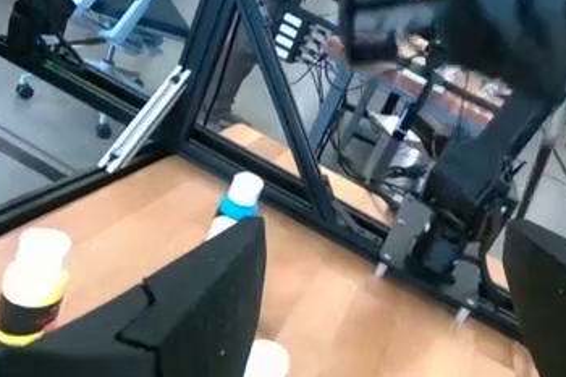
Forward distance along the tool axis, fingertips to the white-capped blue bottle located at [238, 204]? The white-capped blue bottle located at [238, 204]: 0.32 m.
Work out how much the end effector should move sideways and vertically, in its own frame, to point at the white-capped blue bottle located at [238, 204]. It's 0.10 m to the left and 0.15 m down in the gripper's frame.
